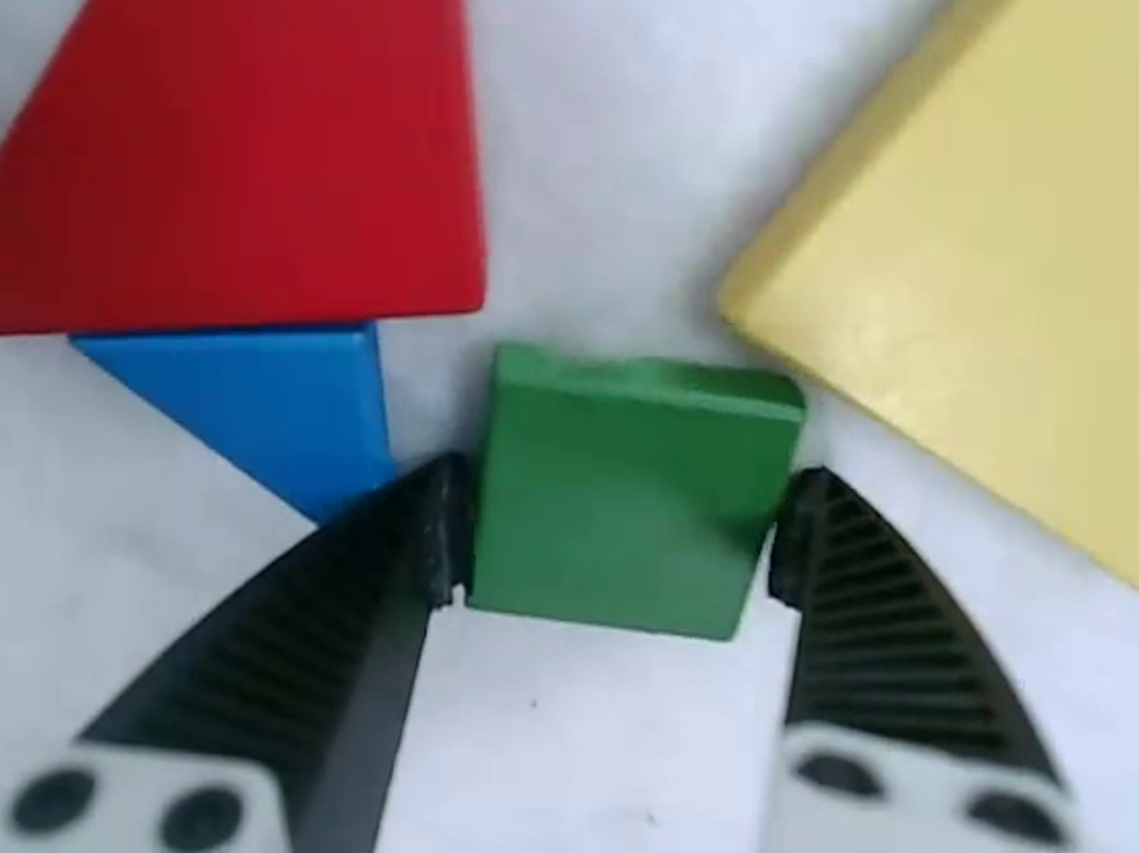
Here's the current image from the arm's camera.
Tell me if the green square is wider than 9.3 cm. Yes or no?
No
